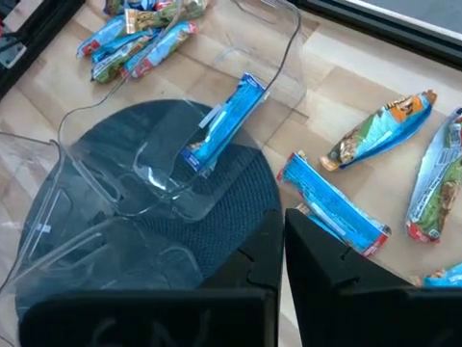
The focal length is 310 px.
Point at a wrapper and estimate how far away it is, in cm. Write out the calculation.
Pixel: (392, 124)
Endpoints: (326, 168), (436, 95)
Apparent span = sqrt((436 - 326)^2 + (168 - 95)^2) = 132 px
Actual span ≈ 12.8 cm
Distance = focal length * actual span / apparent span = 310 * 12.8 / 132 = 30.1 cm
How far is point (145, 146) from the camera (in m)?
0.43
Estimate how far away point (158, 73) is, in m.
0.47
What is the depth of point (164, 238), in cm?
37.4
